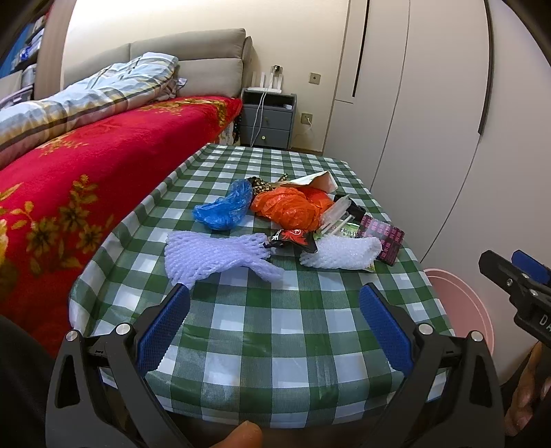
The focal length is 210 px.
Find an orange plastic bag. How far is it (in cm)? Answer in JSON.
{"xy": [288, 207], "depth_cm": 29.0}
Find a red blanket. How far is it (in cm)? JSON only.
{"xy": [96, 185], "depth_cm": 19.9}
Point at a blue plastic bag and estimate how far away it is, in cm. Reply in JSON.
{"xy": [226, 212], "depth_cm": 31.1}
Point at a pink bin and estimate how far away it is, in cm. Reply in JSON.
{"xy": [450, 283], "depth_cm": 33.6}
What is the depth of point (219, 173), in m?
0.477
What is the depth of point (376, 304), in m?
0.089
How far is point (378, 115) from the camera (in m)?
0.782
